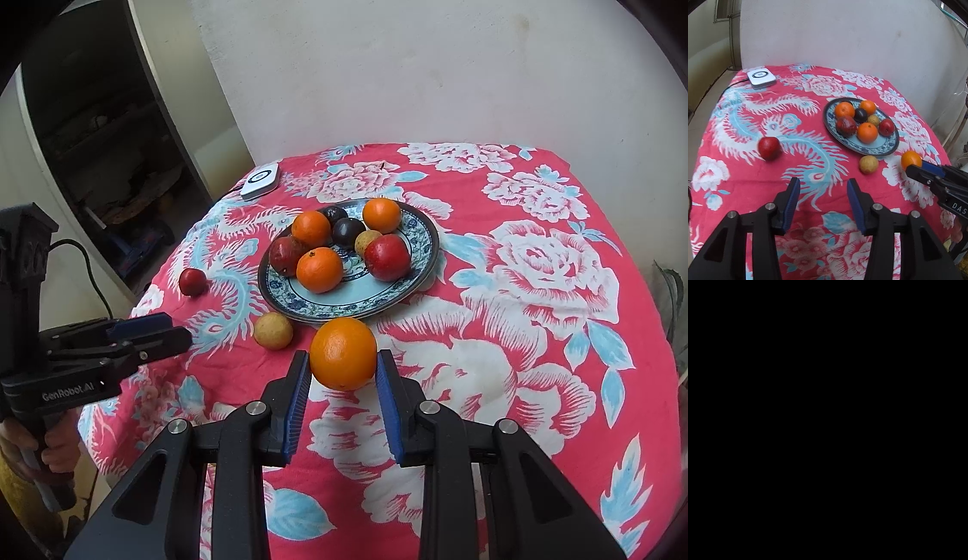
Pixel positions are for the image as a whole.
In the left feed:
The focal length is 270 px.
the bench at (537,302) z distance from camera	6 inches
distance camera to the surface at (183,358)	8 inches
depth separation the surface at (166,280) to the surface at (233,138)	42 inches
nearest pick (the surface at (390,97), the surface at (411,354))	the surface at (411,354)
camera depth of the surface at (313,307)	7 inches
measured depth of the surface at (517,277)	6 inches
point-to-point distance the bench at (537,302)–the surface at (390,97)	14 inches
